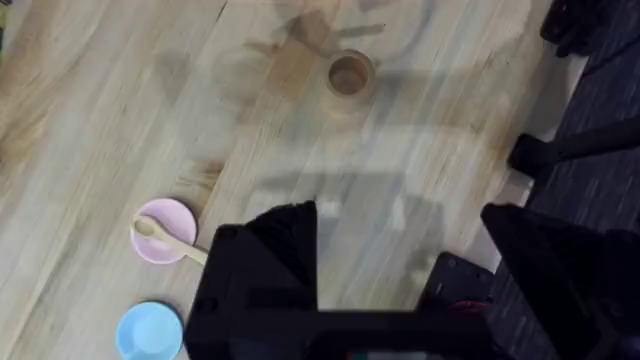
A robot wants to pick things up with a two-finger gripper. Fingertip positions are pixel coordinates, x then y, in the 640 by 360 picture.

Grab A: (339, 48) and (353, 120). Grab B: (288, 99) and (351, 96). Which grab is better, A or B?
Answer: A

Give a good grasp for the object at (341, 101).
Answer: [[314, 77], [378, 90]]

